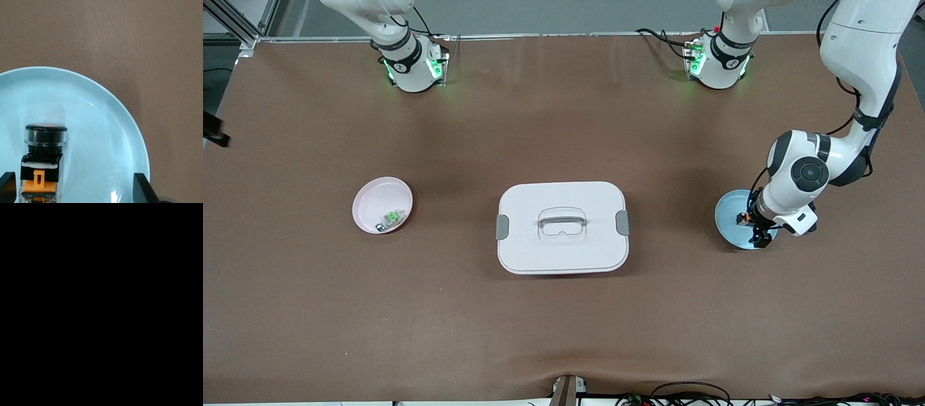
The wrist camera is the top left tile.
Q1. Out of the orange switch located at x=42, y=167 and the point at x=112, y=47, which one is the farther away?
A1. the point at x=112, y=47

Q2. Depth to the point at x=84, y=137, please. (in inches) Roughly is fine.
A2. 7 in

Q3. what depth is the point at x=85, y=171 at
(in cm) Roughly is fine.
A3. 18 cm

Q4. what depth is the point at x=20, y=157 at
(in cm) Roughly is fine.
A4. 18 cm

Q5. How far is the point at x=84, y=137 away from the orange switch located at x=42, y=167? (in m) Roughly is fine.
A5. 0.05 m

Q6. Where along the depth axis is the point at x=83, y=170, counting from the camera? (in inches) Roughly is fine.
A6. 7 in

